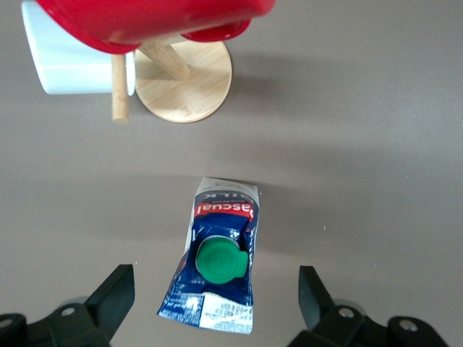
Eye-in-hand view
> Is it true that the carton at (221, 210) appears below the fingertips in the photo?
No.
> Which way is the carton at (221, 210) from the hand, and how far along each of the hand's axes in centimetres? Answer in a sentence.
In the end effector's own frame, reaching the carton at (221, 210) takes a move of 0.0 cm to the right, 3.2 cm up and 5.5 cm forward.
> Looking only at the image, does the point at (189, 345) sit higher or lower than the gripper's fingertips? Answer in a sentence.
The point at (189, 345) is lower in the image.
